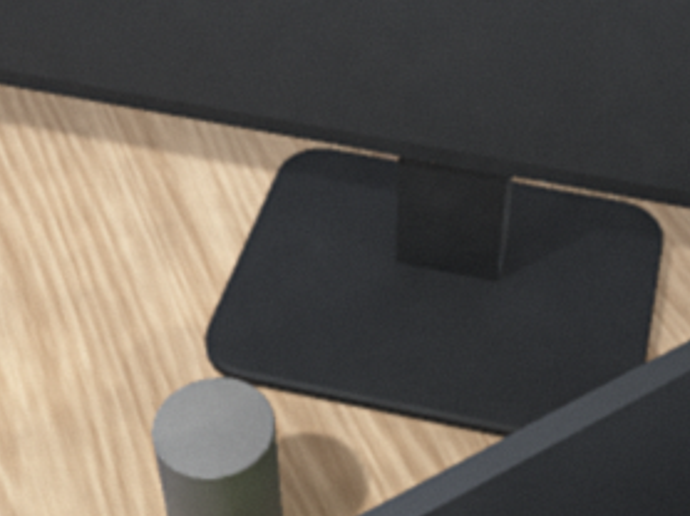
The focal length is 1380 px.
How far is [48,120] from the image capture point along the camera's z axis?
32.55 inches

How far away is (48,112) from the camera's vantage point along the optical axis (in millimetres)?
831

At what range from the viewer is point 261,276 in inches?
28.60

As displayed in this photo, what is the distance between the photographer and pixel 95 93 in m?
0.686

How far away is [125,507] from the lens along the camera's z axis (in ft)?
2.117

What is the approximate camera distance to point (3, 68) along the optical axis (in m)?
0.690

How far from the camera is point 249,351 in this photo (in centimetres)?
69.3
